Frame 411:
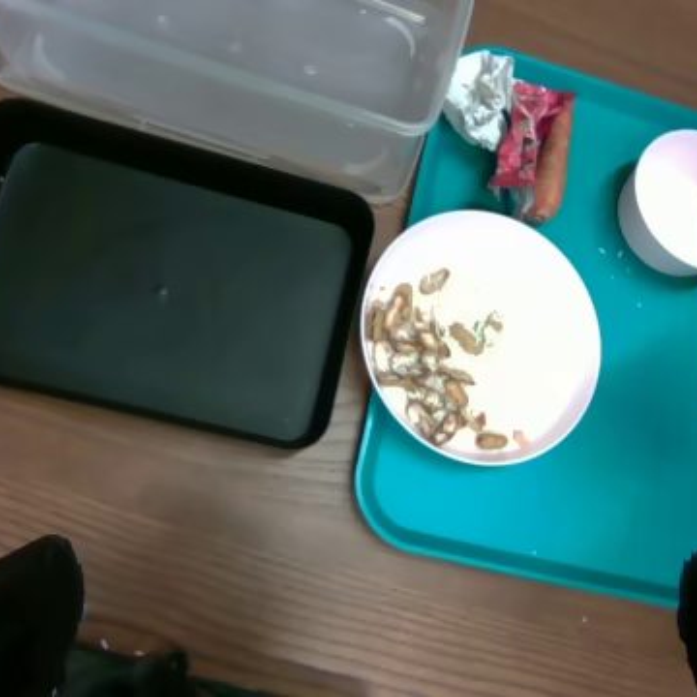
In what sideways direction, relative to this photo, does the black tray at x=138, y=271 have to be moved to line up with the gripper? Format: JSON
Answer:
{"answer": "right"}
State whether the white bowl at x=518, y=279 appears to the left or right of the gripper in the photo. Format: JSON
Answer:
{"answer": "right"}
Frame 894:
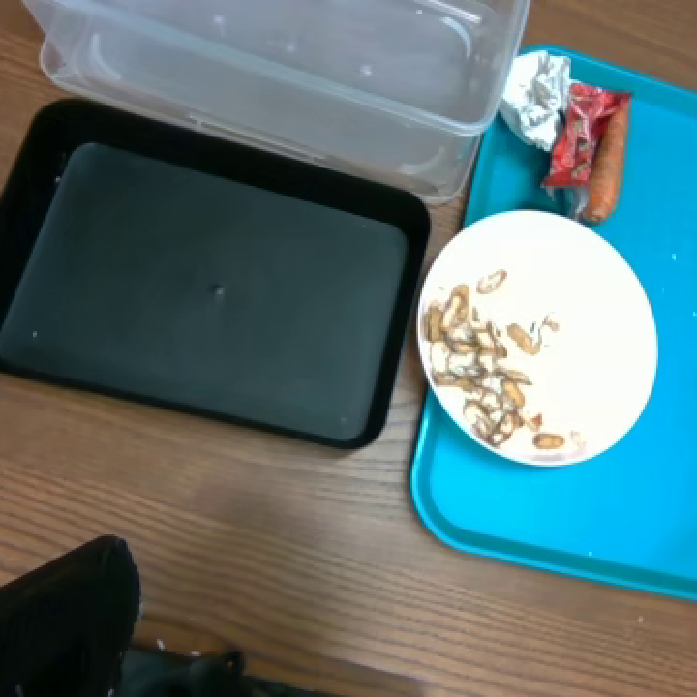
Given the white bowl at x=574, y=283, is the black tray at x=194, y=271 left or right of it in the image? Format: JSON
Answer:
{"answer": "left"}
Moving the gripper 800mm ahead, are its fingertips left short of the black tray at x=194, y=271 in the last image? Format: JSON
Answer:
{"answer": false}
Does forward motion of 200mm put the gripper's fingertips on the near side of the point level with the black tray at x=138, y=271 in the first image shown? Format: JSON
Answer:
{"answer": true}
